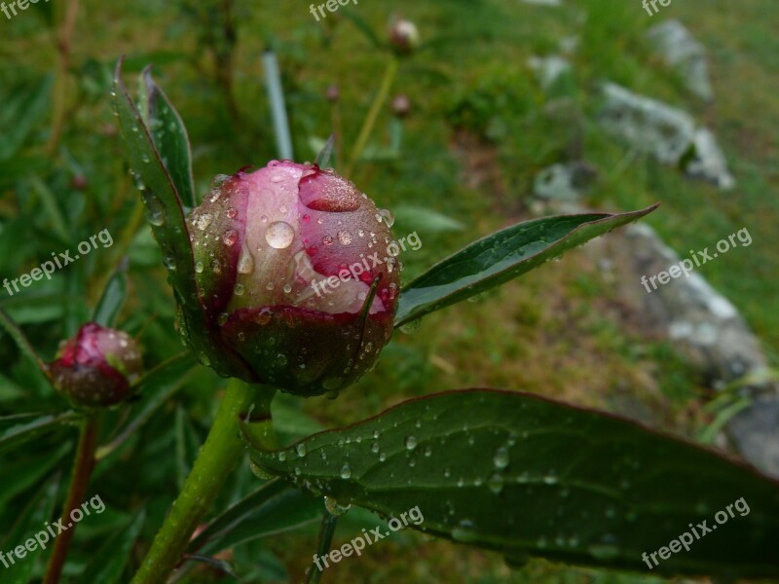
Estimate the distance between the camera and the green stem at (373, 114). Round it.
19 inches

Estimate the distance between the camera and the surface at (560, 456). Round it.
6 inches

Estimate the distance between the camera and the dark green leaf at (163, 214). Round it.
7 inches

